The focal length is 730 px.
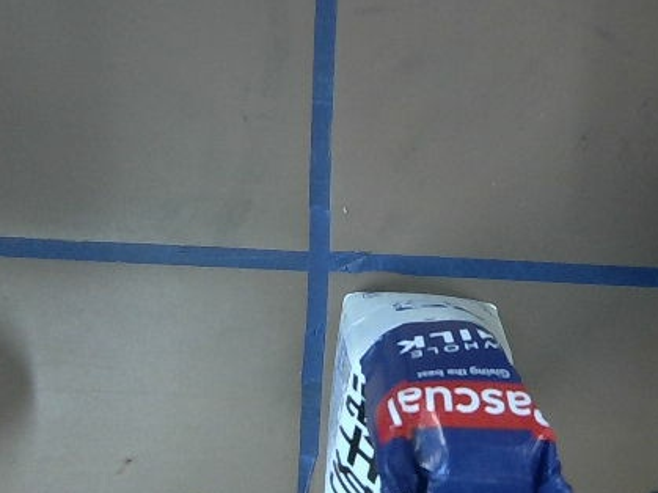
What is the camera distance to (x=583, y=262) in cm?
34.8

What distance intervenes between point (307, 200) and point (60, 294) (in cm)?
13.1

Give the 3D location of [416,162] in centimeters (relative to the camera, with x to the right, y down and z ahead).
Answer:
(4.2, -4.0, 34.5)

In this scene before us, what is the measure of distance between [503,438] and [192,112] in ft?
0.741

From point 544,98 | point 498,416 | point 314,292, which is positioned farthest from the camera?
point 314,292

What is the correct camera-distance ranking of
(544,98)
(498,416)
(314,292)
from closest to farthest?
(498,416)
(544,98)
(314,292)

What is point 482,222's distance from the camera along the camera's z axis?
1.141 feet

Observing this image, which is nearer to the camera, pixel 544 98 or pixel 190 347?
pixel 544 98

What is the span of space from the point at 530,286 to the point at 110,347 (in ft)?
0.691

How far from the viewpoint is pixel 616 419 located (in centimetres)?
36.0

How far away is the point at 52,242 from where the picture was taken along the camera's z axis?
0.363 meters

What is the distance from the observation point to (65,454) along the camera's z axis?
38.2cm

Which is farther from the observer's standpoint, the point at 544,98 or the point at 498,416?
the point at 544,98

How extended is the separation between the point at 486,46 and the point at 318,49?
7.8 centimetres

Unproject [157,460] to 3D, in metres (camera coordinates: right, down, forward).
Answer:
(-0.088, 0.110, 0.380)

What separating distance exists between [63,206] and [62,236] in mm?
15

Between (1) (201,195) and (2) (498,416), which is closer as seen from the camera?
(2) (498,416)

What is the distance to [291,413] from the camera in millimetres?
371

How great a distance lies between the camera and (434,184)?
0.346 m

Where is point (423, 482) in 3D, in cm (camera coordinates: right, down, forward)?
(2.4, 6.0, 18.4)

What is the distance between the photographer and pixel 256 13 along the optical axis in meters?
0.338

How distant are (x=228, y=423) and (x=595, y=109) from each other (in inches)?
9.37

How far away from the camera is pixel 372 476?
0.233 metres
